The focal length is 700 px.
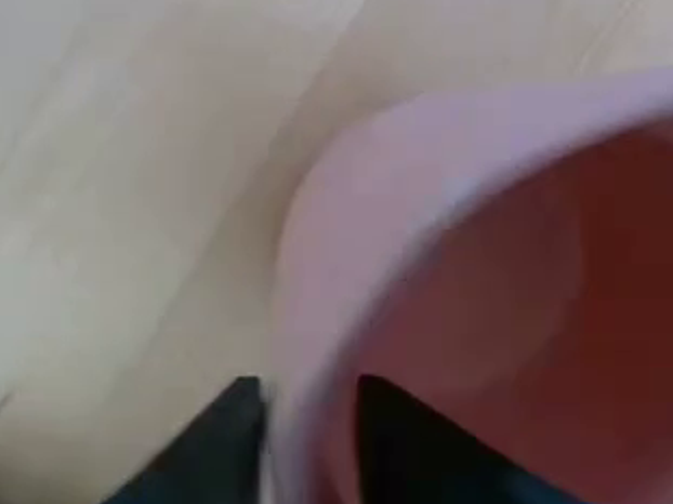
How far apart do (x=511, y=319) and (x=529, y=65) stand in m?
0.056

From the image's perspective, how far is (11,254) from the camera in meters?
0.149

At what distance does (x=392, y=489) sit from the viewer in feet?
0.277

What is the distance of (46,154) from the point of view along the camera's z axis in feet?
0.475

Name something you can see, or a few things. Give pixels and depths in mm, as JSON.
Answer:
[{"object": "mug", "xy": [472, 295], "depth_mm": 165}]

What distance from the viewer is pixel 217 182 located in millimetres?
153

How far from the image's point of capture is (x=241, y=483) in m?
0.070

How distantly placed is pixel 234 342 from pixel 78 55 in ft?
0.240

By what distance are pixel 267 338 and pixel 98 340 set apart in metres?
0.040

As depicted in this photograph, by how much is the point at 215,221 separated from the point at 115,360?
1.63 inches

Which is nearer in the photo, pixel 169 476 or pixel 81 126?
pixel 169 476

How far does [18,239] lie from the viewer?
0.487 ft

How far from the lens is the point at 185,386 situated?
0.166 meters

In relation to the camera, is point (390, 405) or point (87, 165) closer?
point (390, 405)

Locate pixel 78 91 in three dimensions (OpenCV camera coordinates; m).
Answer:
(-0.054, -0.034, 0.142)

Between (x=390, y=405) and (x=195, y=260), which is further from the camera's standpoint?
(x=195, y=260)

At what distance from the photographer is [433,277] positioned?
0.160 meters

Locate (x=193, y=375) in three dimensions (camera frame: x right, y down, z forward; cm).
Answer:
(-3.5, 3.0, 16.6)
